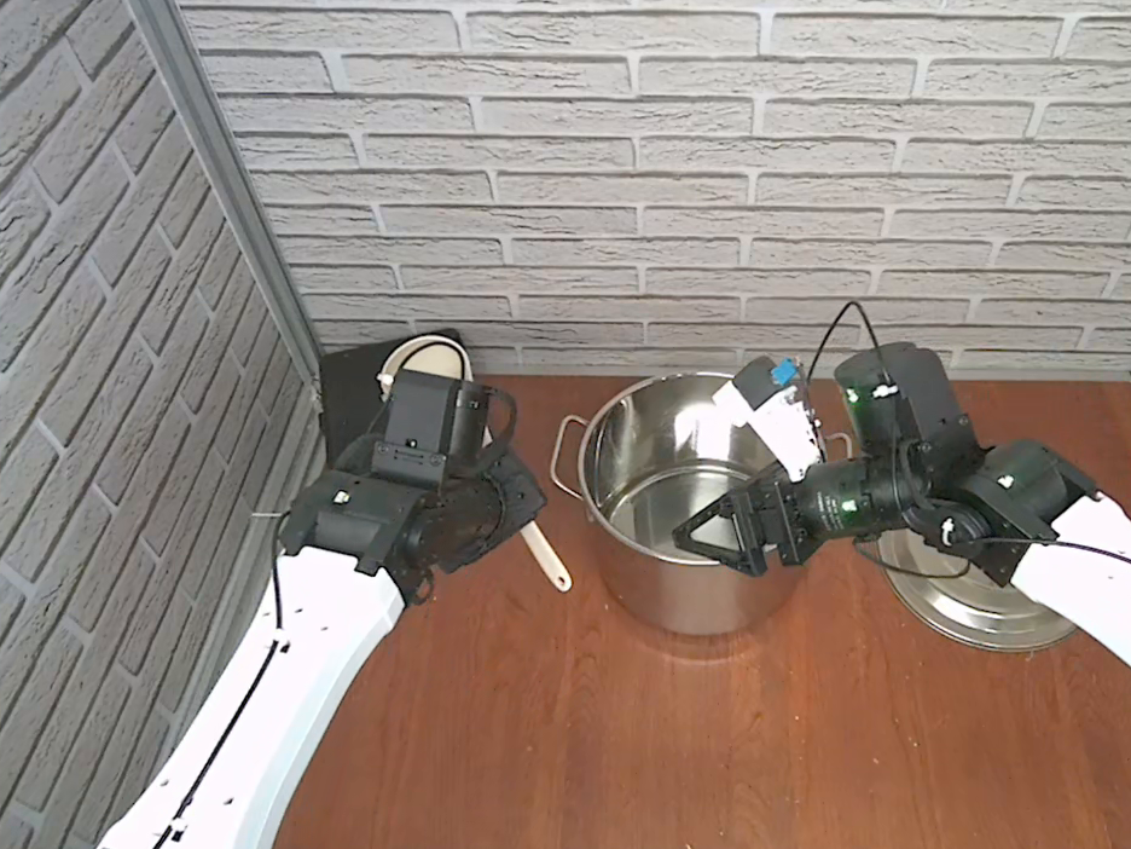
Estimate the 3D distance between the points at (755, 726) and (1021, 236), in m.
0.69
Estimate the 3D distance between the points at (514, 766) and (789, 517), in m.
0.45
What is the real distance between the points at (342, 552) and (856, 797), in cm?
58.9
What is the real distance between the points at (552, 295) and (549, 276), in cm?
3.2
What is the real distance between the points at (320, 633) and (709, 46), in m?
0.72
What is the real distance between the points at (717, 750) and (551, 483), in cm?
32.3
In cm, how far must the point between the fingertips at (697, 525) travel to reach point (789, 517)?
10.6
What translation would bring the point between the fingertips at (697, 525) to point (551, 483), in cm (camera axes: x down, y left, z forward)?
-2.9, 14.9, 19.5
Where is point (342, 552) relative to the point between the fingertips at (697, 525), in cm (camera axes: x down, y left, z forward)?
-0.1, 20.3, -20.6
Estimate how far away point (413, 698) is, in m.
0.93
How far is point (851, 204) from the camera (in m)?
1.06
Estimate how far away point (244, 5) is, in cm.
88.3
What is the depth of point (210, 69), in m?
0.93
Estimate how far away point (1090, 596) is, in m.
0.49
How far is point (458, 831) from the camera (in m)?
0.84
